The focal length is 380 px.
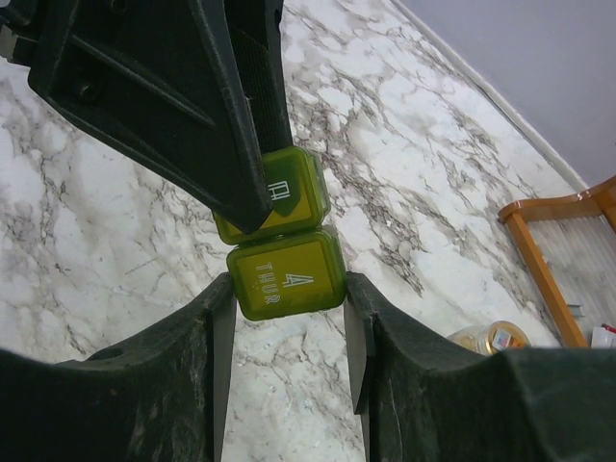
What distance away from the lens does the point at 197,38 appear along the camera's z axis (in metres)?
0.115

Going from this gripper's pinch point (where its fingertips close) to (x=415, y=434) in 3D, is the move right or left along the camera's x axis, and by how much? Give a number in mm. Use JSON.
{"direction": "right", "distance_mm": 25}

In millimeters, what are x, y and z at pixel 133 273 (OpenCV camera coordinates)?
(-163, 38, 349)

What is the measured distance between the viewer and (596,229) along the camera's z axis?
19.79 inches

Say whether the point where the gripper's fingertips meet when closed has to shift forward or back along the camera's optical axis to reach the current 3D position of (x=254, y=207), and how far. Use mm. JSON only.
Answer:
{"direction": "back", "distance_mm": 24}

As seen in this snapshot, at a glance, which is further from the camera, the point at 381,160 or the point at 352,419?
the point at 381,160

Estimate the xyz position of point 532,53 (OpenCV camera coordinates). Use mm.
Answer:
(333, -268, 559)

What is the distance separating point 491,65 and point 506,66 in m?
0.027

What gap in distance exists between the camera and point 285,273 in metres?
0.134

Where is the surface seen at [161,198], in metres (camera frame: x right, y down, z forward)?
(-0.154, -0.035, 0.392)

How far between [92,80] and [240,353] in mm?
262

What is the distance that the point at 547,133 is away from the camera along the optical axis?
0.584m

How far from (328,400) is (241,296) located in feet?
0.765

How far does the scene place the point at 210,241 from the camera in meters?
0.381

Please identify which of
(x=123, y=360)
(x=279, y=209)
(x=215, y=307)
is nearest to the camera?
(x=123, y=360)

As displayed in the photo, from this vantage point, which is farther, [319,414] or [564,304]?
[564,304]

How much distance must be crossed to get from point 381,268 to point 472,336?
0.123 m

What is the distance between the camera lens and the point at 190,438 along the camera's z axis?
0.082 m

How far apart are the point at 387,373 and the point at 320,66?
21.51 inches

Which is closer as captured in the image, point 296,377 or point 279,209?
point 279,209

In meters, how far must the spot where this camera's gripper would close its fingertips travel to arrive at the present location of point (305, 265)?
0.018

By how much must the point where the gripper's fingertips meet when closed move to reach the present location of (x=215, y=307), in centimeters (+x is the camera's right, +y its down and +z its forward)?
(-2.0, 0.3, -4.3)

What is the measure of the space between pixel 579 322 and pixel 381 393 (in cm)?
45.3

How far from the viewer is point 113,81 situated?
0.412 feet

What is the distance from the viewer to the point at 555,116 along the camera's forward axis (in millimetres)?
565

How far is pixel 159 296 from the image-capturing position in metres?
0.343

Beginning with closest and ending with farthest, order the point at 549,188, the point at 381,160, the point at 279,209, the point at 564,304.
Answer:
the point at 279,209, the point at 564,304, the point at 381,160, the point at 549,188
